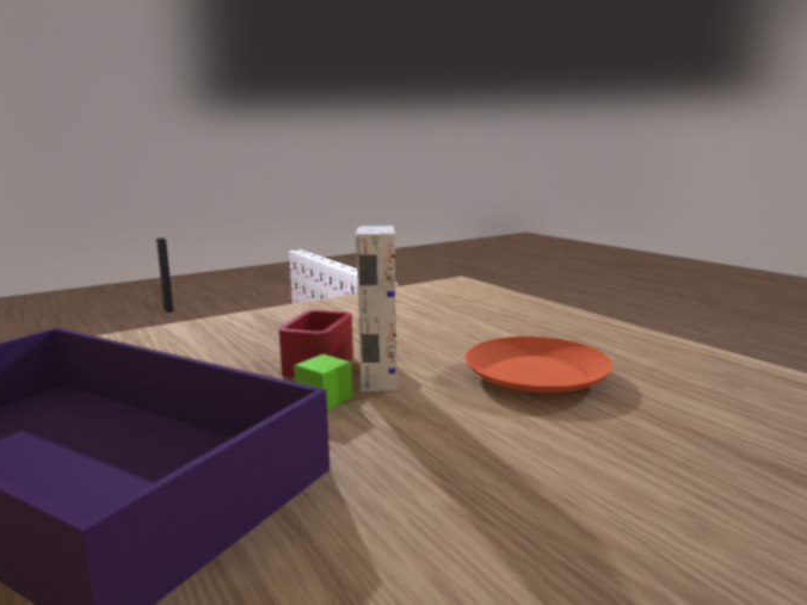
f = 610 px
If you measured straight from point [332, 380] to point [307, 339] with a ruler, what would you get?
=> 3 in.
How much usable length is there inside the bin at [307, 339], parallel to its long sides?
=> 3 in.
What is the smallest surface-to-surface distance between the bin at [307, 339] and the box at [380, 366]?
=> 1 in.
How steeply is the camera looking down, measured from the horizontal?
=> 15 deg.
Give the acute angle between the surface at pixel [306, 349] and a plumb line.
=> 0 deg.
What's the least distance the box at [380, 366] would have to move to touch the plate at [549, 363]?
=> 3 in.
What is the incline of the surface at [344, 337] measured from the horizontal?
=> 90 deg.
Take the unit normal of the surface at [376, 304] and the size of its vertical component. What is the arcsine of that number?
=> 0 deg.
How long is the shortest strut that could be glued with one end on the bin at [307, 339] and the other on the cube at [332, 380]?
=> 1 in.
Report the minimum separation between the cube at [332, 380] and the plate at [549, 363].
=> 5 in.
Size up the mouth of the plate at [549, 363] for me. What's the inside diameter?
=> 5 in.
